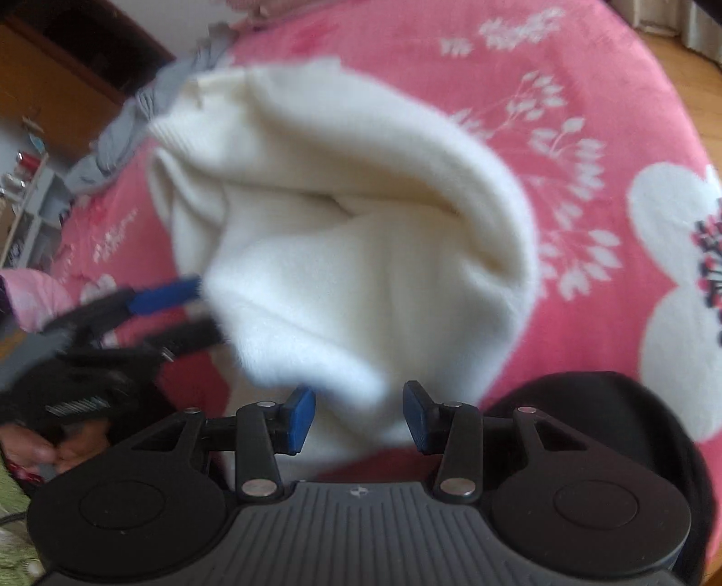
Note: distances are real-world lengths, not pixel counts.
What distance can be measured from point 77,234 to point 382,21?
829mm

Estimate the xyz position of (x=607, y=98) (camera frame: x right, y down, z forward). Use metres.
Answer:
(0.219, -0.177, 0.206)

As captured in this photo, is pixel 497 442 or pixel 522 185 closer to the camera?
pixel 497 442

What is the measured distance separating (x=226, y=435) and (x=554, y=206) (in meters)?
0.237

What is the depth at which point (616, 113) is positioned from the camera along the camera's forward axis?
20.0 centimetres

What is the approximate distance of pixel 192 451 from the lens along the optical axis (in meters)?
0.064

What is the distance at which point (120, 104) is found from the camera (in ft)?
5.853

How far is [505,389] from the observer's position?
191mm

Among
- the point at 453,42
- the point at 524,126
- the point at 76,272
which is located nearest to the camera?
the point at 524,126

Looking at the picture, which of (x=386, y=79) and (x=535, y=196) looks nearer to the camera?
(x=535, y=196)

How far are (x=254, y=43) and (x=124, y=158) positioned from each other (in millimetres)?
380

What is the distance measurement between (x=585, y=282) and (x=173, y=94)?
0.807m

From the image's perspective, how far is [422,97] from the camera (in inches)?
11.08

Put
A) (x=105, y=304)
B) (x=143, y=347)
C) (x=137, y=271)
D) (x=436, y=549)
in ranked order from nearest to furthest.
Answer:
(x=436, y=549)
(x=143, y=347)
(x=105, y=304)
(x=137, y=271)

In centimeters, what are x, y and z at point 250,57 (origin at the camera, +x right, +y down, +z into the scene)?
(-20.7, -45.2, 51.0)

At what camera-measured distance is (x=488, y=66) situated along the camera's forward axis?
0.266m

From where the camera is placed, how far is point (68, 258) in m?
0.622

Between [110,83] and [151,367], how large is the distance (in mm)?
2905

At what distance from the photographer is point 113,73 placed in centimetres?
166.7

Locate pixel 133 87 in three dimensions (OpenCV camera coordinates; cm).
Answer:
(-176.5, -164.0, 185.0)

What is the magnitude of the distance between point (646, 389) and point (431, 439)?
0.163 meters

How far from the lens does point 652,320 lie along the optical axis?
0.158m
